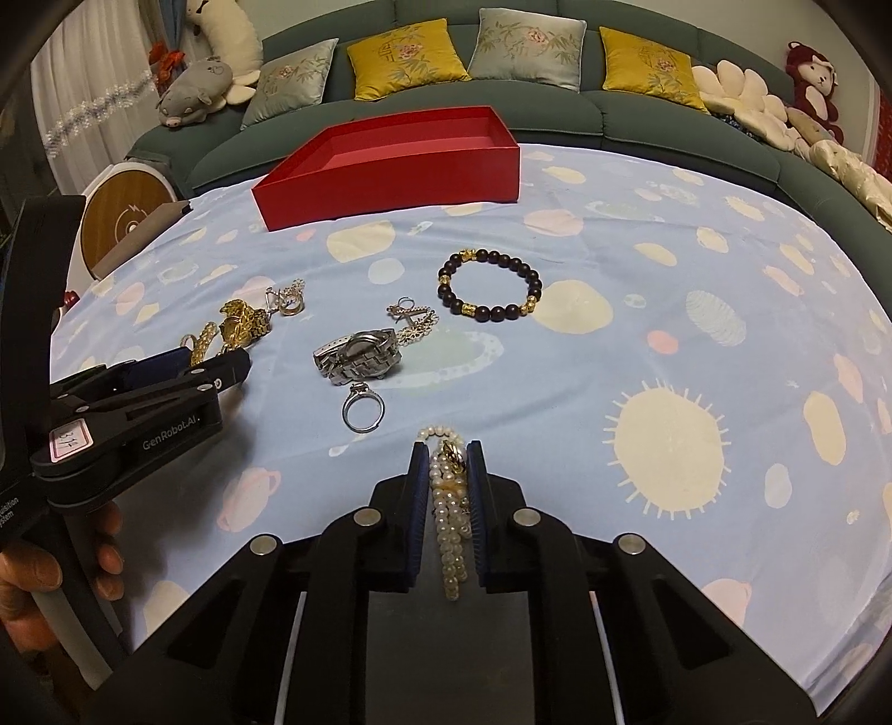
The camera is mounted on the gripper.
> Tell which is farther away: the silver watch or the red box.
red box
> I need the width of the silver watch. In inches, please.
0.8
> Give an estimate of the distance between the red box at (441, 154) and the silver watch at (360, 356). In inches, please.
7.1
